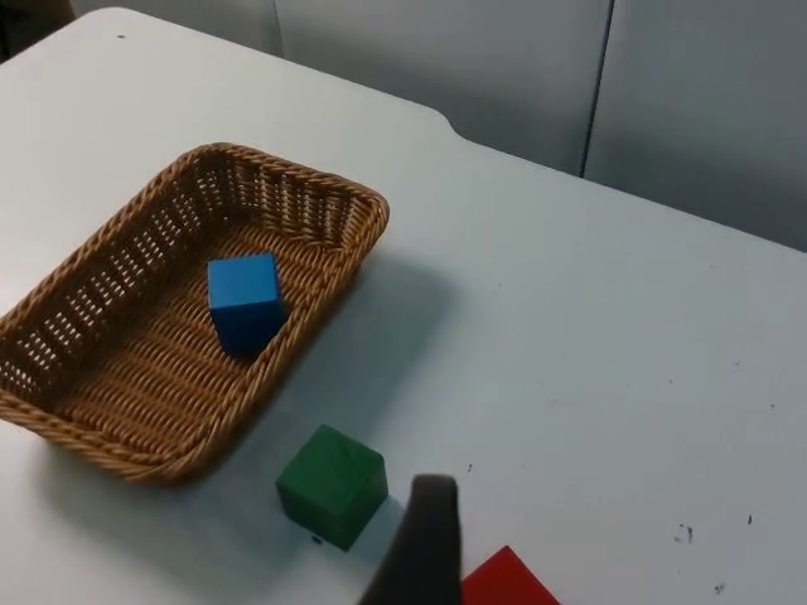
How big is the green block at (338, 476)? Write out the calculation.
Physical size ≈ 6.6 cm
Opposite edges: (306, 528), (360, 443)
Size in pixels = √((360 - 306)² + (528 - 443)²) = 101 px
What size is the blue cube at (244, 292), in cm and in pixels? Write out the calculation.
Physical size ≈ 7.6 cm
Opposite edges: (240, 257), (252, 356)
Size in pixels = √((252 - 240)² + (356 - 257)²) = 100 px
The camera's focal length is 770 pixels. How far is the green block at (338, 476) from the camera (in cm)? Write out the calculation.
Depth = focal length × physical size / size in pixels = 770 × 6.6 / 101 = 50.3 cm
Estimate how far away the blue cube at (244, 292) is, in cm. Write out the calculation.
Depth = focal length × physical size / size in pixels = 770 × 7.6 / 100 = 58.5 cm
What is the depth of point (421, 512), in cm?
10.2
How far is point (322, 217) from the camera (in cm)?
65.3
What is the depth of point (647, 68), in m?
0.687
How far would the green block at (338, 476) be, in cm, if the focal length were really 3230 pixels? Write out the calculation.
Depth = focal length × physical size / size in pixels = 3230 × 6.6 / 101 = 211.1 cm
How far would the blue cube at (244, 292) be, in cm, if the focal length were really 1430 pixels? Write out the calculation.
Depth = focal length × physical size / size in pixels = 1430 × 7.6 / 100 = 108.7 cm
